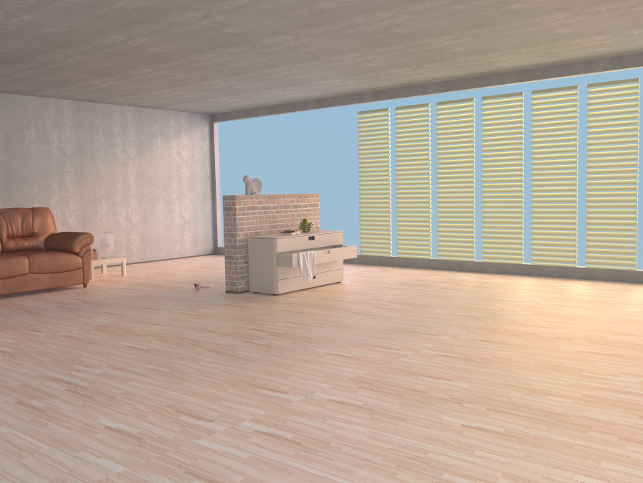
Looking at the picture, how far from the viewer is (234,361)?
13.4 ft

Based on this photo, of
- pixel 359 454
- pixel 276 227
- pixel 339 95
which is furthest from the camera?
pixel 339 95

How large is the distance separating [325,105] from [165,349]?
592 cm

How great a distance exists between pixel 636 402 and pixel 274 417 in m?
1.79

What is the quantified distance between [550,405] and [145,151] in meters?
8.36

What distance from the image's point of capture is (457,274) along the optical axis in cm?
801

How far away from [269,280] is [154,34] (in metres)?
2.65

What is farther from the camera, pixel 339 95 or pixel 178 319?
pixel 339 95

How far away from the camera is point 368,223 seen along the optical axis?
30.4 feet

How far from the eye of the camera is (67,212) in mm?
9159

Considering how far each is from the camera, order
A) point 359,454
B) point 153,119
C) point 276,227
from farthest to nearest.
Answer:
point 153,119, point 276,227, point 359,454

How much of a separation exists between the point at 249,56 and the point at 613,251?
4534 mm

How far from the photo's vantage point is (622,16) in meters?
5.29

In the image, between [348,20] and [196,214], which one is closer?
[348,20]

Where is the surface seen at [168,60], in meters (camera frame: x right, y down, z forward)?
(-1.60, -1.88, 6.60)

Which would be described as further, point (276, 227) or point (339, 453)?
point (276, 227)

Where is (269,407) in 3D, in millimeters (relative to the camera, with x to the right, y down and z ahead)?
(-263, 832, 3194)

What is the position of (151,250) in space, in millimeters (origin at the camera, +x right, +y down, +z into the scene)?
(-2761, 140, 10308)

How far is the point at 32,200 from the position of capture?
28.7ft

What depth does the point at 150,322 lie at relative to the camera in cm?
538

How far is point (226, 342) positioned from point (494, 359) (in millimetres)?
1877

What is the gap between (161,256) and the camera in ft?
34.3

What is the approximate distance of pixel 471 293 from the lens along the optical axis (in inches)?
256
